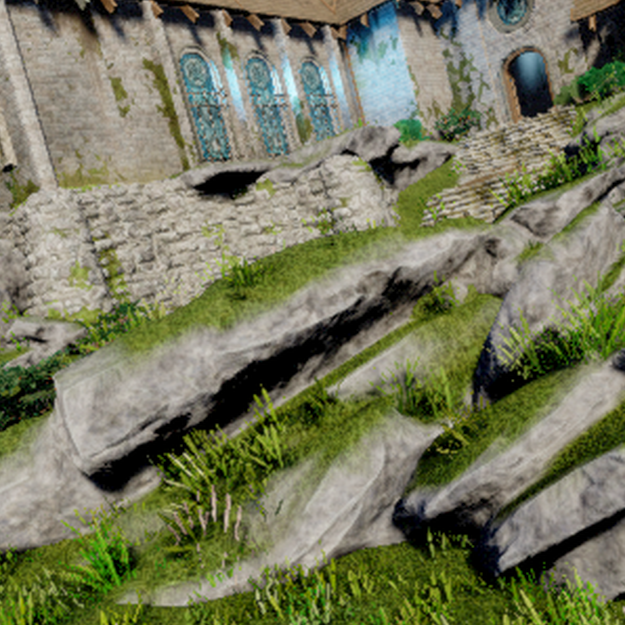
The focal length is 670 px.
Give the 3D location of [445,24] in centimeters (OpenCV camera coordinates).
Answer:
(585, -1257, 2881)

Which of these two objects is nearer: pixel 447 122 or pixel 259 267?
pixel 259 267

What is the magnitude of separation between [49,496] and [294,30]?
73.1ft

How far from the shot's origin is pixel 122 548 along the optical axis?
8.85 metres

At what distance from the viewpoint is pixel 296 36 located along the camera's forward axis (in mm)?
27000

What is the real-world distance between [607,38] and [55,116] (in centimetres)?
1965

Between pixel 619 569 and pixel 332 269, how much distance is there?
565cm

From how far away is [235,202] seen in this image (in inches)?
837

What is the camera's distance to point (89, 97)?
19991 mm

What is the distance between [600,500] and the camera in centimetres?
583

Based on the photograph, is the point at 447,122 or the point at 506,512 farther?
the point at 447,122

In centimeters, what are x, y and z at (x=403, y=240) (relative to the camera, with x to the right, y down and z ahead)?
(146, -115, 1047)

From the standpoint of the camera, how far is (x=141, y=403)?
9.32 m

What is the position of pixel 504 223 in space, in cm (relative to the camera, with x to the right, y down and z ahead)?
(311, -144, 1063)

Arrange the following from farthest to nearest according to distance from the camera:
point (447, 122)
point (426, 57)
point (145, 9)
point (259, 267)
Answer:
point (426, 57) > point (447, 122) > point (145, 9) > point (259, 267)

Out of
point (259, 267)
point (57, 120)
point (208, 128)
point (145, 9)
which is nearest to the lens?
point (259, 267)

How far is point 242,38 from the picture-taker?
24782 millimetres

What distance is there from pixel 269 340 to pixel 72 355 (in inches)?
348

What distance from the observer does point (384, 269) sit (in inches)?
396

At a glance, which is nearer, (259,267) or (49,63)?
(259,267)

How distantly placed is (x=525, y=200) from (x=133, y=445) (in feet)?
23.6

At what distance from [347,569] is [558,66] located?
23863 mm

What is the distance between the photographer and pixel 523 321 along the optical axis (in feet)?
25.3
